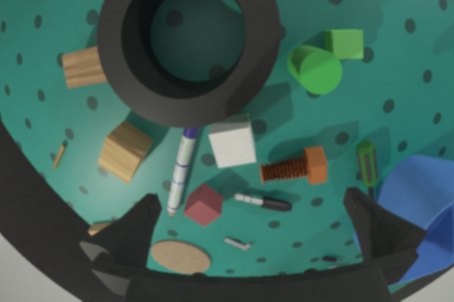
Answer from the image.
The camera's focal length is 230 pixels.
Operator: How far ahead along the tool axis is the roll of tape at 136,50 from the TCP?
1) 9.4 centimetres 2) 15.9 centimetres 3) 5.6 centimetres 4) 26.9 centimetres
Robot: 3
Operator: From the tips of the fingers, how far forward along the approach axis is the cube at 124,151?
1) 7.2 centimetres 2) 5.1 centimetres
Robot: 2
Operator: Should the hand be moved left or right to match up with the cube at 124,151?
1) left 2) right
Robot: 1
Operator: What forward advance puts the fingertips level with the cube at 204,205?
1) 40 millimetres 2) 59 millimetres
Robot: 2
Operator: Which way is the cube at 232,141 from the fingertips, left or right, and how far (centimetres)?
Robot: left: 1.3 centimetres
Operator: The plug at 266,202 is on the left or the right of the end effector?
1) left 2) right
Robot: 2
